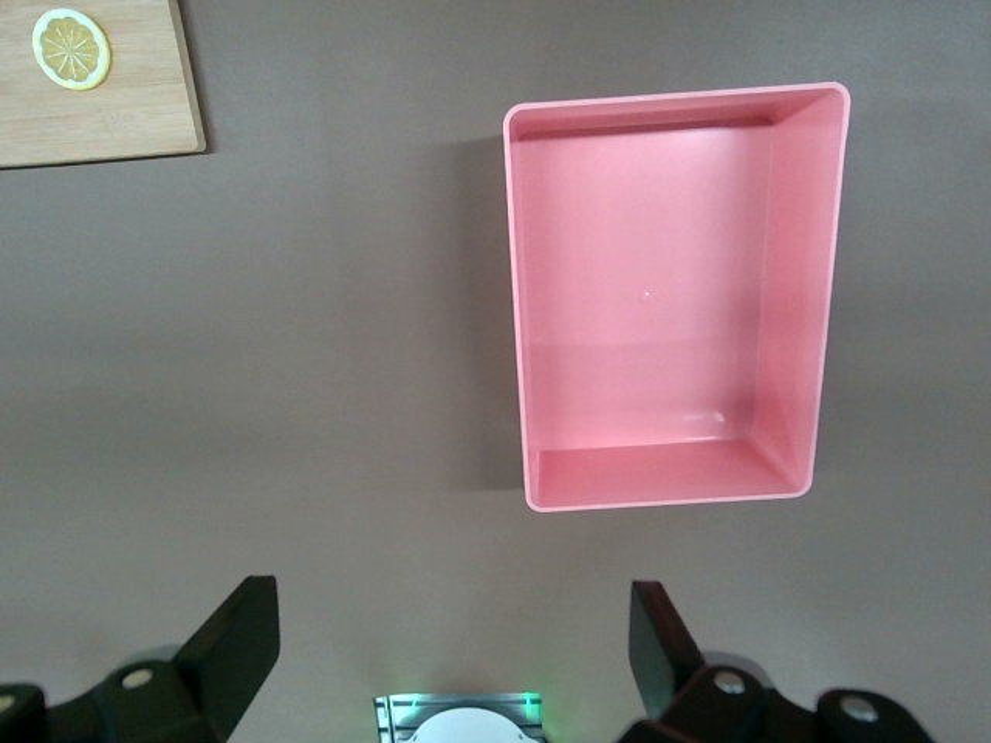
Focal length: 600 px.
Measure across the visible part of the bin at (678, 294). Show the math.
True size ≈ 25.7 cm
Edge pixels: (514, 308), (830, 289)
Size in the image = √((830 − 514)² + (308 − 289)²) = 317 px
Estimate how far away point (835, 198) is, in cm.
42.8
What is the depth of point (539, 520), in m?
0.628
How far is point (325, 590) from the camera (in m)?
0.656
